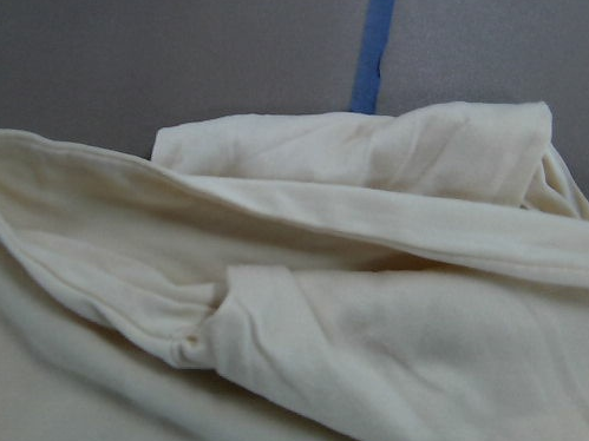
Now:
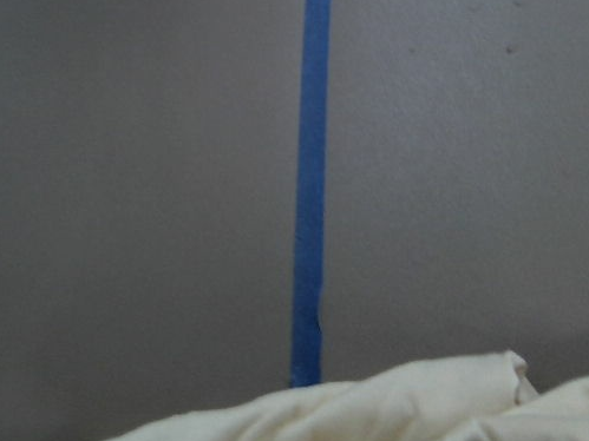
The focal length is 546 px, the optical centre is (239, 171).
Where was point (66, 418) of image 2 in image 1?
[150, 111]
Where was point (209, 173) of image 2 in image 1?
out of view
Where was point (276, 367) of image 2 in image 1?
[339, 102]
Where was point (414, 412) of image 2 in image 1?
[462, 131]
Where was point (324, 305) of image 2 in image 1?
[386, 61]
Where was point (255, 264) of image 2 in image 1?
[331, 18]
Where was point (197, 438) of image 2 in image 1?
[273, 126]
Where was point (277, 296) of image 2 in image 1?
[347, 47]
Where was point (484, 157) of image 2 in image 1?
out of view
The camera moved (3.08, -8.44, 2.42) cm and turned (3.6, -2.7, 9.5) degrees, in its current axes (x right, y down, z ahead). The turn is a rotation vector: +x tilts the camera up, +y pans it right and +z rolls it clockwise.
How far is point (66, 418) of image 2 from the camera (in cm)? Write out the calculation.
Same point in image 1: (150, 111)
Lens distortion: small
Without the rotation = (150, 111) rotated by (-3.6, 2.7, -9.5) degrees = (171, 159)
Parallax in y = 159 - 418 = -259 px
Pixels from centre = 159 - 171 = -12 px
Depth = (focal length · move down - pixels from centre · move ahead) / parallax = (546 · (-8.44) - (-12) · 2.42) / (-259) = (-4608.24 - (-29.04)) / (-259) = -4579.2 / (-259) = 17.7 cm
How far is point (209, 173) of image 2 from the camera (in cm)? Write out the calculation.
Same point in image 1: out of view, so can't triangulate
Depth ≈ 20.0 cm
